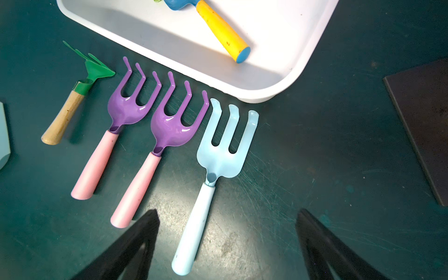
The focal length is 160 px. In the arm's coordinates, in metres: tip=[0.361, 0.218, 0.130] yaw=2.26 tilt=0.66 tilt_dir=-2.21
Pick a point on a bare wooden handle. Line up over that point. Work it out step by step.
Bare wooden handle: pixel (52, 137)
Going straight down, the gripper lands at: (240, 191)
Error right in the image: about -0.302 m
Error up in the image: about 0.069 m
Image right, in the arm's axes = (cos(yaw), sin(yaw)) = (cos(2.26), sin(2.26)) = (-0.636, 0.772)
Image up, in the arm's axes = (-sin(yaw), cos(yaw)) = (-0.772, -0.636)
Move = error right * image right + error up * image up = -0.302 * (-0.636, 0.772) + 0.069 * (-0.772, -0.636) = (0.139, -0.277) m
New position = tip + move = (0.361, 0.218) + (0.139, -0.277) = (0.500, -0.059) m
Length of the move = sqrt(0.139^2 + (-0.277)^2) = 0.310 m
Already lined up (within 0.02 m)? 0.310 >= 0.02, so no
